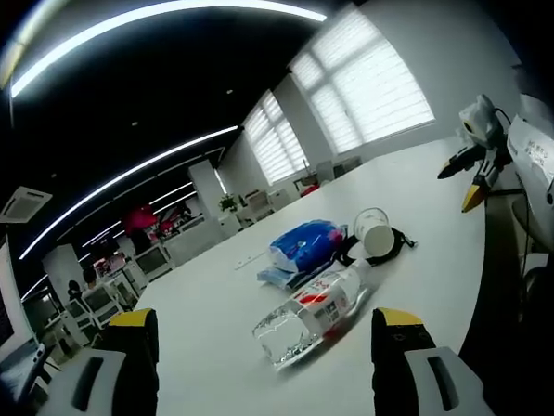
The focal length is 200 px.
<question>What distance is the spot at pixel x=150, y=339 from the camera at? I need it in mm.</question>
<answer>63</answer>
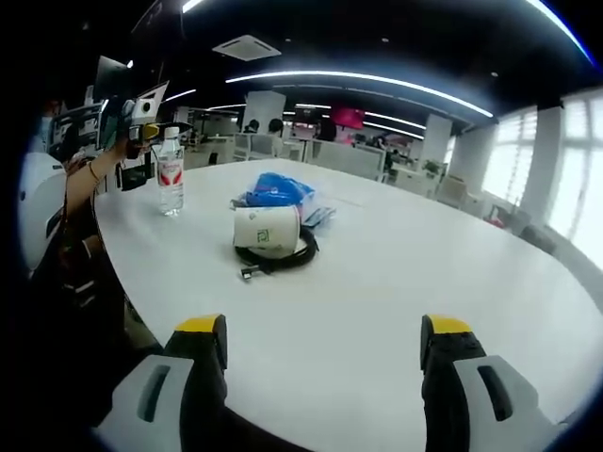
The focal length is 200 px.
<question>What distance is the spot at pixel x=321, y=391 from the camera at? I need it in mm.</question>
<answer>123</answer>
